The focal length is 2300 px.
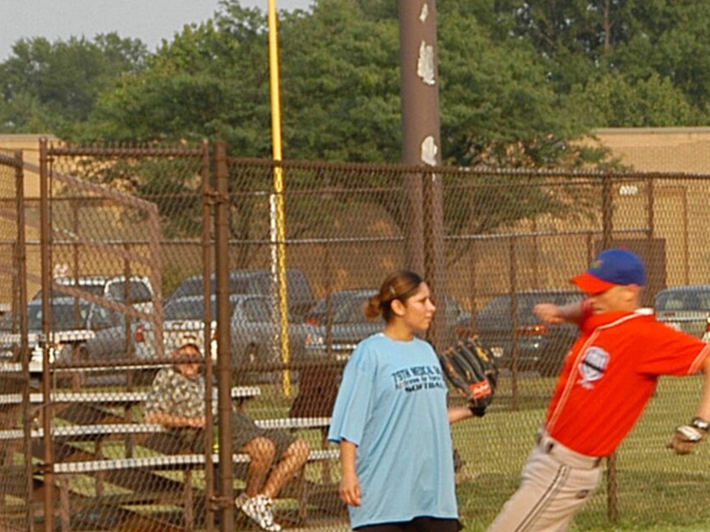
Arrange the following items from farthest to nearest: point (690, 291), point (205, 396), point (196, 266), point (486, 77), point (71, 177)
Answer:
point (486, 77)
point (690, 291)
point (196, 266)
point (71, 177)
point (205, 396)

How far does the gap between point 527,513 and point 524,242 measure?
2219cm

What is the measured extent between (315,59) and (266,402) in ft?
123

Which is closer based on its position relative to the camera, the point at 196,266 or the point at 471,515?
the point at 471,515

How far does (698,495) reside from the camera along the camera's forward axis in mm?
19194

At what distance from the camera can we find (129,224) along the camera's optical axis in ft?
81.1

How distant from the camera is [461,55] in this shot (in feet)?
185

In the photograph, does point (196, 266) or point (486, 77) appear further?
point (486, 77)

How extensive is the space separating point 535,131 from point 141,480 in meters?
40.4

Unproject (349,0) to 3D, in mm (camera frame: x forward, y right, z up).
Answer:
(68935, -186, 7894)

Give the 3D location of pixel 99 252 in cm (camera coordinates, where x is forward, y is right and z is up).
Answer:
(2374, -263, 14)

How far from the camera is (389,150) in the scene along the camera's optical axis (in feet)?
177

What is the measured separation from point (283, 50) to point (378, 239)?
38.3 m

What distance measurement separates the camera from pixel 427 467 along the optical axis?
32.2 ft

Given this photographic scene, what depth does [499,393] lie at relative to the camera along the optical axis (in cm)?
2505

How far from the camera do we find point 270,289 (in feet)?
56.6

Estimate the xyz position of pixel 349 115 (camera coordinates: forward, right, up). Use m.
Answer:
(53.55, -0.12, 3.47)

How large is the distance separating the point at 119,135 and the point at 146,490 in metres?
41.8

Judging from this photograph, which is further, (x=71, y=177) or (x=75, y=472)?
(x=71, y=177)

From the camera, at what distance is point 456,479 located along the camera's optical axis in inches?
730

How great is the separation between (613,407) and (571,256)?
21.0m

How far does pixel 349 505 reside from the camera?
32.0 ft

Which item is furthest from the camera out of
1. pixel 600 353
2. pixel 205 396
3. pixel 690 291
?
pixel 690 291
